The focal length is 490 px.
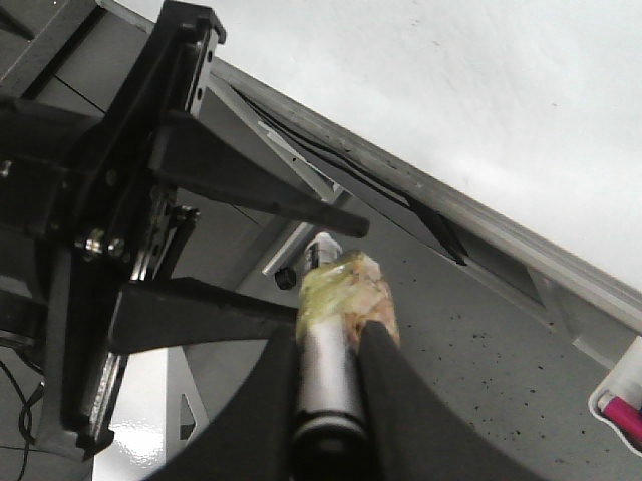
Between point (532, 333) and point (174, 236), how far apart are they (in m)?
1.003

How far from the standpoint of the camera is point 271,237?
1463 millimetres

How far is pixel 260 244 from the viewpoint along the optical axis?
1451 millimetres

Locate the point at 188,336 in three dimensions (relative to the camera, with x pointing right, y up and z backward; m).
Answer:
(-0.049, -0.038, -0.175)

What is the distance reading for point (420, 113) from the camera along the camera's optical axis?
0.301m

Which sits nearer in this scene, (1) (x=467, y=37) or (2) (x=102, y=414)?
(2) (x=102, y=414)

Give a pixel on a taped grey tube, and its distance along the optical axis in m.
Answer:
(326, 391), 0.090 m

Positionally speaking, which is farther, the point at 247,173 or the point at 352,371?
the point at 247,173

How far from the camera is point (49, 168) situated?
0.482ft

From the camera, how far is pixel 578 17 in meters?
0.208

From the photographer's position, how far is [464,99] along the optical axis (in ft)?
0.886

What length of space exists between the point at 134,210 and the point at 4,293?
47 millimetres

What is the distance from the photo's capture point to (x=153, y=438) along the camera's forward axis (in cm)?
48.6

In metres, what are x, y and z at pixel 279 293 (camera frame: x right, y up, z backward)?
(-0.131, -0.181, -1.404)

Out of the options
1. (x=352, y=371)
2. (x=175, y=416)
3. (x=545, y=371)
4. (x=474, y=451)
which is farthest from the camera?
(x=545, y=371)

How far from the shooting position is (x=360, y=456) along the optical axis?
0.268 feet

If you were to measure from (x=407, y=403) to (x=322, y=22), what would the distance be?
320 millimetres

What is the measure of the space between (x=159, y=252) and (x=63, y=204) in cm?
3.8
